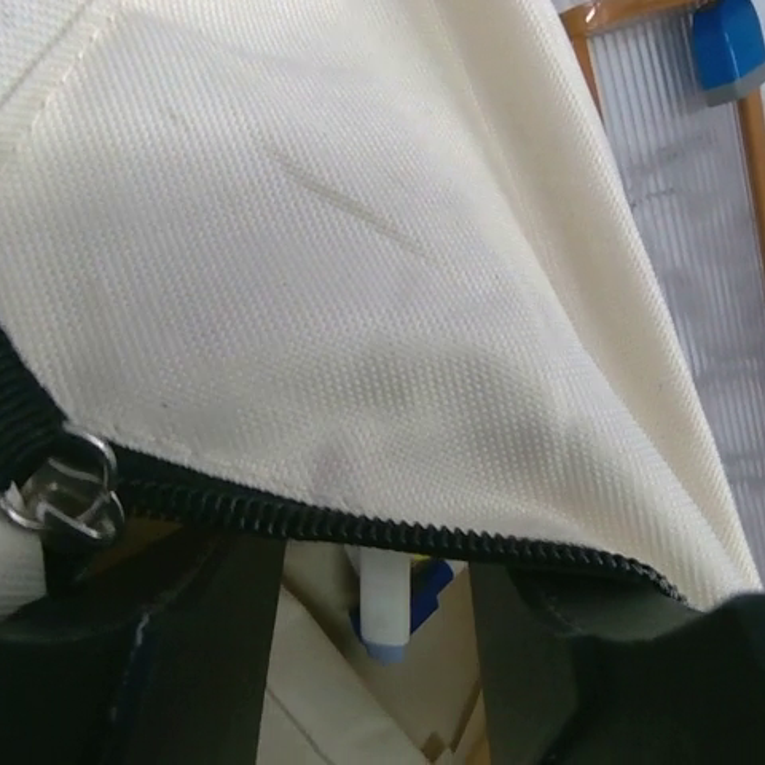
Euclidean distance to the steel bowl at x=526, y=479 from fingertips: no steel bowl visible
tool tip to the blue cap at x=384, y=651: 59 millimetres
